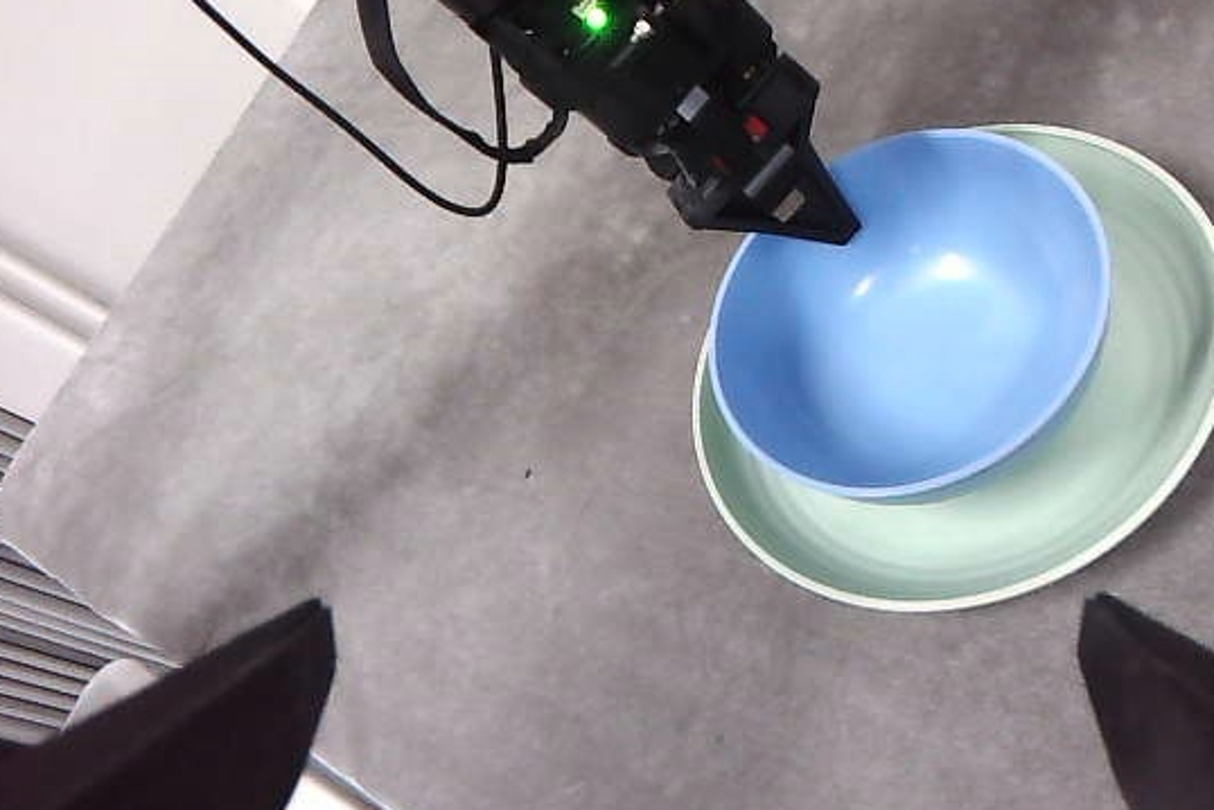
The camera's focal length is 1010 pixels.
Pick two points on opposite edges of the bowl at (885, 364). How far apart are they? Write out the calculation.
True size ≈ 13.9 cm
Edges: (756, 454), (1073, 178)
Size in the image = sqrt((1073 - 756)^2 + (454 - 178)^2) = 420 px
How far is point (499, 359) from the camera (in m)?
0.525
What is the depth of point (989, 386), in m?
0.367
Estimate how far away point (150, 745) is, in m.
0.089
